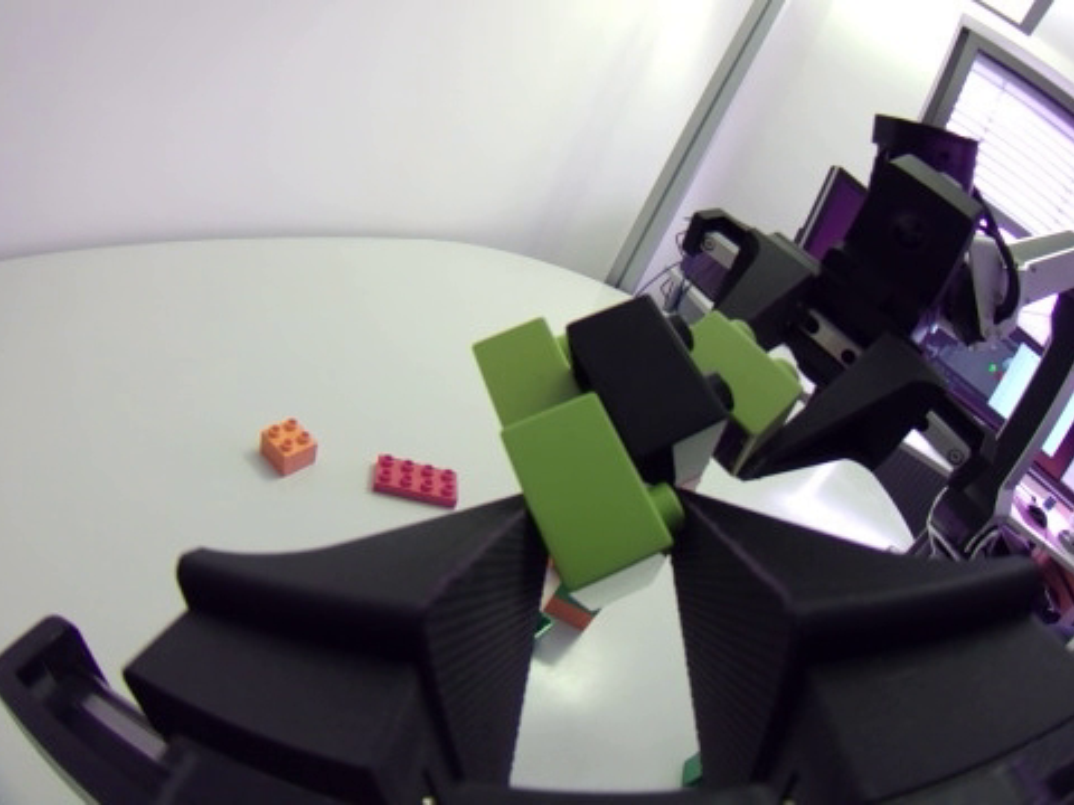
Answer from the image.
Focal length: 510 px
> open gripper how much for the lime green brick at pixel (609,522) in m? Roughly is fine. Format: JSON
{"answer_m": 0.02}
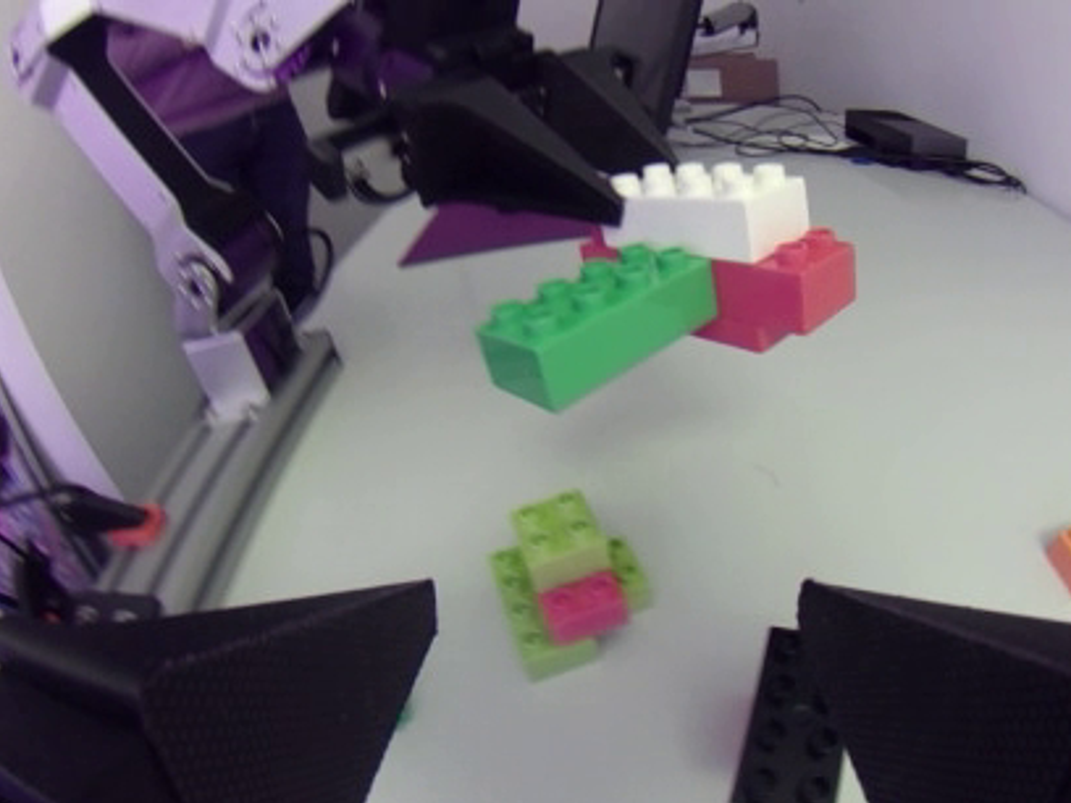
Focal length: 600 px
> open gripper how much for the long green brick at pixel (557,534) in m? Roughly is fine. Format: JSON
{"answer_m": 0.03}
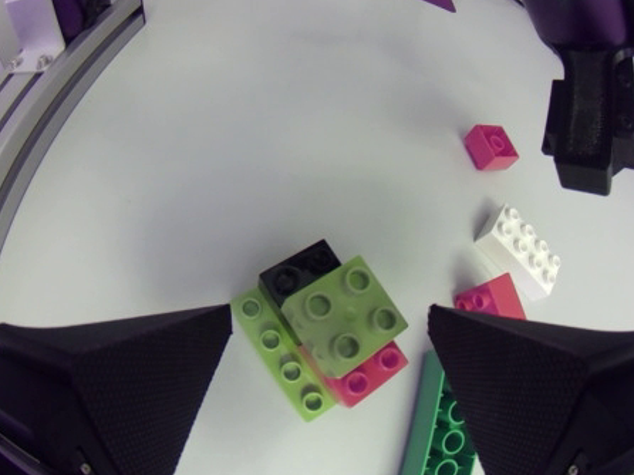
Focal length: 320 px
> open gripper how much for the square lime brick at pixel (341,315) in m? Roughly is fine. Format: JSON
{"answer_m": 0.03}
